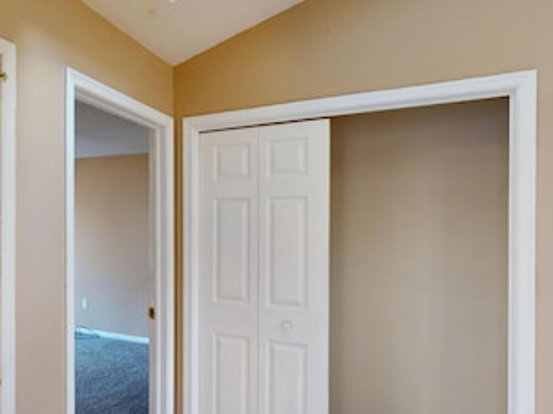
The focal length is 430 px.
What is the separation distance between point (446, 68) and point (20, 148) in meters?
1.86

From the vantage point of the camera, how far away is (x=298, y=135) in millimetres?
2414

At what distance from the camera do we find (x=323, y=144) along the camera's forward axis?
2381 millimetres

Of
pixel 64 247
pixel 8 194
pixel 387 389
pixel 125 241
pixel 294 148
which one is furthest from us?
pixel 125 241

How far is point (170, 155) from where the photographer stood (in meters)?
2.53

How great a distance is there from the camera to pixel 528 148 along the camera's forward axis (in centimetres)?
207

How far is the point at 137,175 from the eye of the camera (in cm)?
557

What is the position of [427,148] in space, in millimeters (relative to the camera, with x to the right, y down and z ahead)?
(831, -336, 2838)

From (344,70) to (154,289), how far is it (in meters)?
1.58

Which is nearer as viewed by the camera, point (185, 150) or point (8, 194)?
point (8, 194)

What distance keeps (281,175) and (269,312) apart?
758 mm

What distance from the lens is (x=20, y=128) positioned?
1471 millimetres

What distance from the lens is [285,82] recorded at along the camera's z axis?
2.41 meters

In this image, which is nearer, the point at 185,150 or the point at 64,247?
the point at 64,247

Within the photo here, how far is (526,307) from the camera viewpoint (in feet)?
6.72

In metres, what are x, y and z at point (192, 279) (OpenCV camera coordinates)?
(-0.52, 0.44, 2.52)

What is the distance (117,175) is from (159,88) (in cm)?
354

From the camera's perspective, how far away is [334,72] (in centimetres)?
234

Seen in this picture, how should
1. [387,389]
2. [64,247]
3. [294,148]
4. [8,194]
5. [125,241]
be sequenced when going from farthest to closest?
[125,241] > [387,389] > [294,148] > [64,247] > [8,194]

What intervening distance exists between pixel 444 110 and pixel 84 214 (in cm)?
473

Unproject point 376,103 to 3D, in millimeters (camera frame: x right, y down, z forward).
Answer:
(437, -493, 2263)

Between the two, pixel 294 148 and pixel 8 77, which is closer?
pixel 8 77

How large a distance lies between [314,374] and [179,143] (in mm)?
1515
